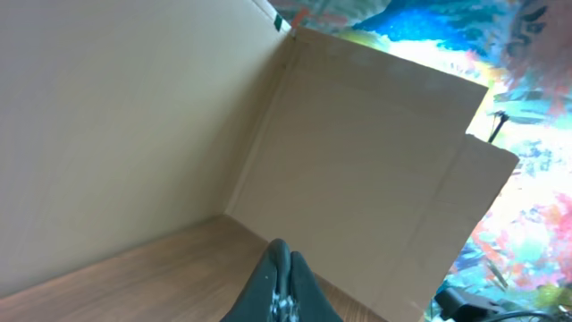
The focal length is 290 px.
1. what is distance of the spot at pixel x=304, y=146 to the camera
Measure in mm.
1016 millimetres
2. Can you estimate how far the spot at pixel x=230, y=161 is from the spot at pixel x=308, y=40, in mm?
499 millimetres
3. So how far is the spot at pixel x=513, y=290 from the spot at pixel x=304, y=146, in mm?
2182 millimetres
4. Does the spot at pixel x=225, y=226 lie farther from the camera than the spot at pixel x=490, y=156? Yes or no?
yes
